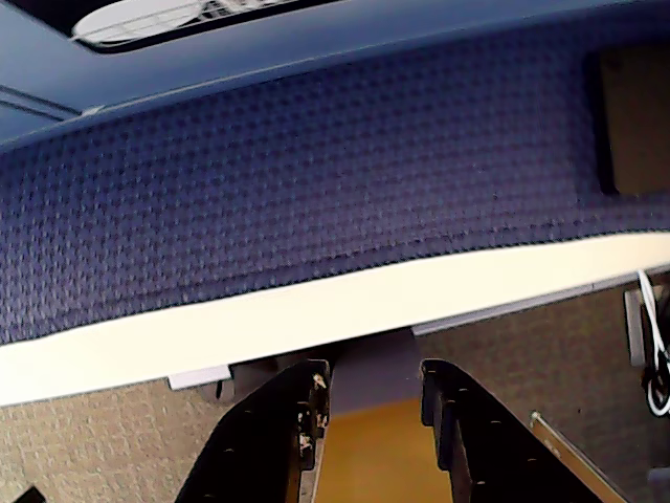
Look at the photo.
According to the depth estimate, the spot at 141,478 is 980 mm from the camera.
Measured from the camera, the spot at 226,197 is 307 mm away.
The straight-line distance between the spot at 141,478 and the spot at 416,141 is 851 mm.
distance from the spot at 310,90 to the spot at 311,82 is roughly 4 mm
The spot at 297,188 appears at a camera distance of 307 mm.
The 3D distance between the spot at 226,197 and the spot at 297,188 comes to 32 mm.
